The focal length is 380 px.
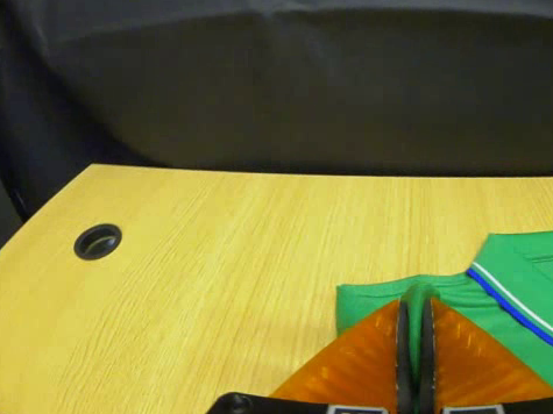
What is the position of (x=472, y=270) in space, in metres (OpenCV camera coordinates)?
(0.124, 0.051, 0.218)

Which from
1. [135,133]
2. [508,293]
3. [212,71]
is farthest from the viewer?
[135,133]

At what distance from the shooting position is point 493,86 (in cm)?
25.7

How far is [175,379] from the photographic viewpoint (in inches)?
7.81

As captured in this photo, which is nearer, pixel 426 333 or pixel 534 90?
pixel 426 333

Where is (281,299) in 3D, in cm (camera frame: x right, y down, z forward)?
(0.0, 6.9, 24.3)

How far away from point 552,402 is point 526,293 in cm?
15.7

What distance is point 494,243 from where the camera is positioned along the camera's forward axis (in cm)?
22.7

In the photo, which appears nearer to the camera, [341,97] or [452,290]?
[452,290]

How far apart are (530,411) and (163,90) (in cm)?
40.8

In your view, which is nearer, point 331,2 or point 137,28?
point 331,2

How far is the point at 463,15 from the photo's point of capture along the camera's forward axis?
0.740 feet

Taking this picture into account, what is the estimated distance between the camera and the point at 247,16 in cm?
29.1

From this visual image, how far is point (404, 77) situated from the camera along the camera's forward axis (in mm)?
281

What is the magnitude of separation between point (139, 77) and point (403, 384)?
1.307ft

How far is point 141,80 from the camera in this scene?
374 millimetres

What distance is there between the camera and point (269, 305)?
240mm

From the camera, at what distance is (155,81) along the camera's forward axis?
369mm

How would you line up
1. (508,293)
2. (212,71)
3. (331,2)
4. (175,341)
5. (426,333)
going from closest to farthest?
(426,333), (508,293), (175,341), (331,2), (212,71)

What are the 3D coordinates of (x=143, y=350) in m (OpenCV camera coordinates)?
(-0.096, 0.105, 0.220)

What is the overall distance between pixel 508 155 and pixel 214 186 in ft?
0.966

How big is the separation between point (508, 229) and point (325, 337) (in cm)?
17.0

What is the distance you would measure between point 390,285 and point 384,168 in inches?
6.48
